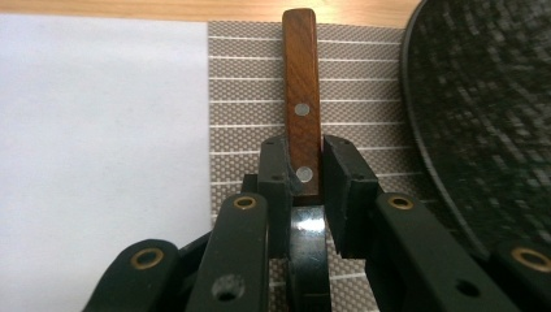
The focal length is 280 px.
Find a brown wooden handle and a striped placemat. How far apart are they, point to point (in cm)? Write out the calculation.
Brown wooden handle: at (303, 126), depth ≈ 9.8 cm
Striped placemat: at (361, 108), depth ≈ 13.4 cm
Difference in the image plane ≈ 3.4 cm
Depth difference = 13.4 - 9.8 = 3.6 cm
Straight-line distance = √(difference in the image plane² + depth difference²) = √(3.4² + 3.6²) = 5.0 cm
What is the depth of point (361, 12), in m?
0.194
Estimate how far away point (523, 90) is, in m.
0.138
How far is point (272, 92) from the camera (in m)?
0.131
